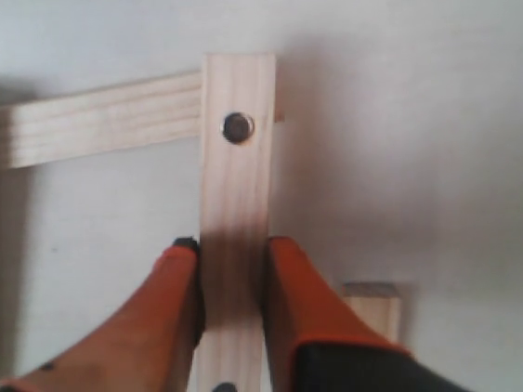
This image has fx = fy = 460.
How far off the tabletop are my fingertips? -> I'd estimate 2.4 cm.
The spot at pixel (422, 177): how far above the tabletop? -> Its height is 0.0 cm.
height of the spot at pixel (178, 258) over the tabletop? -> Its height is 4.0 cm.
